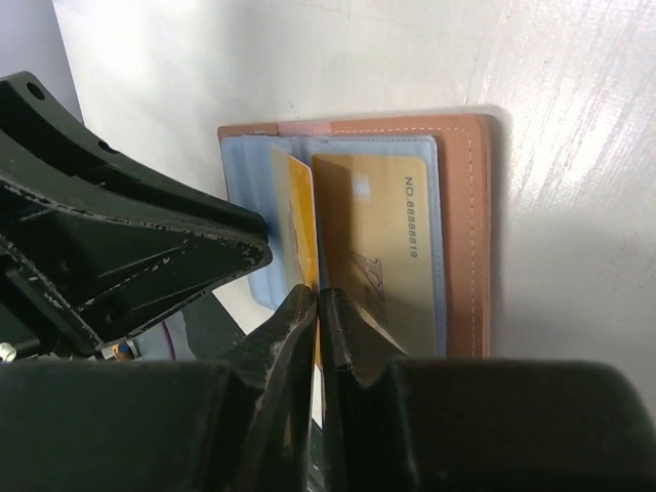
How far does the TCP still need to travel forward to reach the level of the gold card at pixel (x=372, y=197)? 16 mm
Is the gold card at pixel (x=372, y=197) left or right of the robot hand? right
